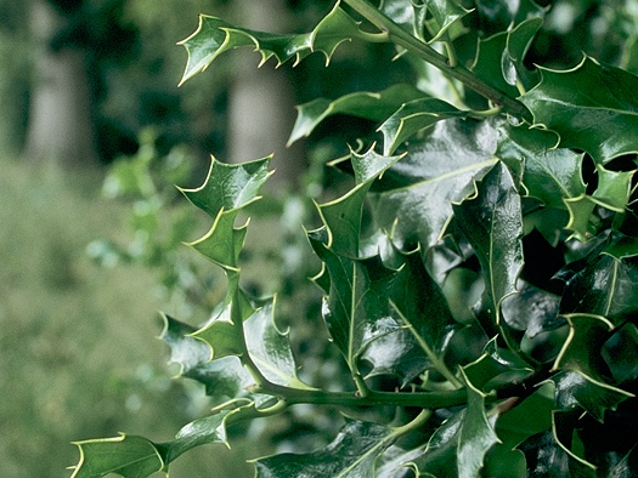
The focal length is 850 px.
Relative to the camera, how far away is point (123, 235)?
17.5 feet

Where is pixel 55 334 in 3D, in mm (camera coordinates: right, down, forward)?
(-1517, 552, 4814)

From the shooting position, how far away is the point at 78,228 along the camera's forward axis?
6.54 meters

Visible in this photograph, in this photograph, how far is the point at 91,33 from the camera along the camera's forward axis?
25.6 feet

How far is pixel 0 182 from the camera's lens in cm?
856

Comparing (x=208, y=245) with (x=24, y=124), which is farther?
(x=24, y=124)

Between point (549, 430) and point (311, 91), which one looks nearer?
point (549, 430)

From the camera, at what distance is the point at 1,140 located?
1143 cm

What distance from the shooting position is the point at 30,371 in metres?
4.11

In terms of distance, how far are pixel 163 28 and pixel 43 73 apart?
3.34 metres

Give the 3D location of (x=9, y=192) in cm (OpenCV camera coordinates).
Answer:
(-305, -45, 811)

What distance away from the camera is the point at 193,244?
456 millimetres

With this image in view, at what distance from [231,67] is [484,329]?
5.33 meters

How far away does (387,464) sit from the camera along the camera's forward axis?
56 centimetres

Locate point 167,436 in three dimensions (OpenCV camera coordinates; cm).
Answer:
(-60, 77, 334)

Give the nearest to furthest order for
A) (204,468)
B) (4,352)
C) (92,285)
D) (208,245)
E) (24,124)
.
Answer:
(208,245)
(204,468)
(4,352)
(92,285)
(24,124)

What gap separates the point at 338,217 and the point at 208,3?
15.7 ft

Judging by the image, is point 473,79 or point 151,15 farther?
point 151,15

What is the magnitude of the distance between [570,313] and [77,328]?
4.58 metres

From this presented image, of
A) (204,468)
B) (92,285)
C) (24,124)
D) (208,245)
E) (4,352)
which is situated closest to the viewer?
(208,245)

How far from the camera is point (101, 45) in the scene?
26.5ft

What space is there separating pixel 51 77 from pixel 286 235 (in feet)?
28.3

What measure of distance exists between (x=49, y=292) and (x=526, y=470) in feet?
17.6
